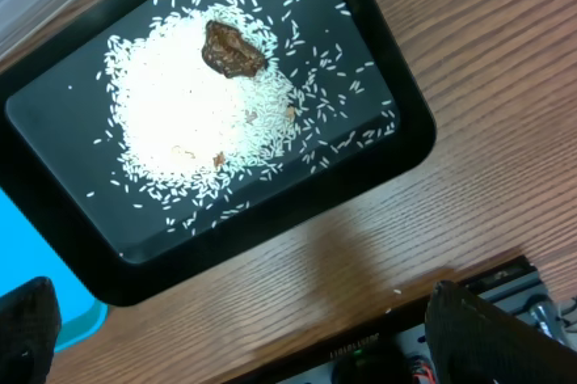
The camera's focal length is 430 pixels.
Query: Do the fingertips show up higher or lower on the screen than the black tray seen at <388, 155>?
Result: lower
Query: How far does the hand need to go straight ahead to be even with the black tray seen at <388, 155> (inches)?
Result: 7.8
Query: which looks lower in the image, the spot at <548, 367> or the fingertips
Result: the spot at <548, 367>
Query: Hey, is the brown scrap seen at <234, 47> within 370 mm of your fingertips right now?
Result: yes
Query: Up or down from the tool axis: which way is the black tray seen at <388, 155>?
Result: down
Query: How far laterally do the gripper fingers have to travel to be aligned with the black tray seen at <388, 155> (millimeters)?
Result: 103 to the right
